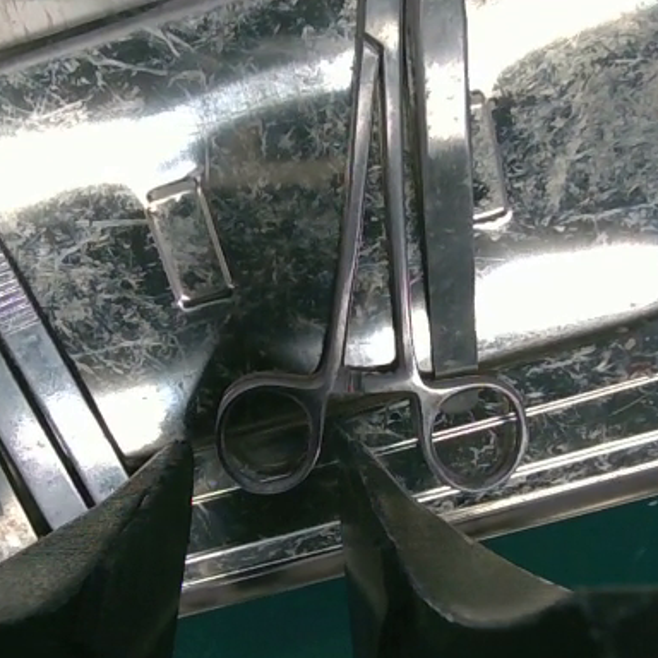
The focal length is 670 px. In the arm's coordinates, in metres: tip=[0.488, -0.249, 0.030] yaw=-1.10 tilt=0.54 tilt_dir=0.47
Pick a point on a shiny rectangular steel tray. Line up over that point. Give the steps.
Shiny rectangular steel tray: pixel (134, 83)
Spot straight below the gripper: (268, 433)
Offset right in the image ~ -0.025 m
Offset up in the image ~ 0.076 m
Image right, in the arm's axes = (cos(yaw), sin(yaw)) = (cos(-1.10), sin(-1.10)) = (0.454, -0.891)
Image up, in the arm's axes = (-sin(yaw), cos(yaw)) = (0.891, 0.454)
Move = offset right * image right + offset up * image up = -0.025 * (0.454, -0.891) + 0.076 * (0.891, 0.454) = (0.056, 0.057) m
Target = tip + move = (0.488, -0.249) + (0.056, 0.057) = (0.544, -0.192) m
Distance to move = sqrt(0.056**2 + 0.057**2) = 0.080 m
Lined up before the move (within 0.02 m)? 0.080 >= 0.02, so no
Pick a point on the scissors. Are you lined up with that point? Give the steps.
Scissors: pixel (379, 48)
Spot straight below the gripper: (268, 433)
Offset right in the image ~ 0.022 m
Offset up in the image ~ 0.082 m
Image right, in the arm's axes = (cos(yaw), sin(yaw)) = (cos(-1.10), sin(-1.10)) = (0.454, -0.891)
Image up, in the arm's axes = (-sin(yaw), cos(yaw)) = (0.891, 0.454)
Move = offset right * image right + offset up * image up = 0.022 * (0.454, -0.891) + 0.082 * (0.891, 0.454) = (0.083, 0.018) m
Target = tip + move = (0.488, -0.249) + (0.083, 0.018) = (0.571, -0.231) m
Distance to move = sqrt(0.083**2 + 0.018**2) = 0.085 m
Lined up (within 0.02 m)? 0.085 >= 0.02, so no
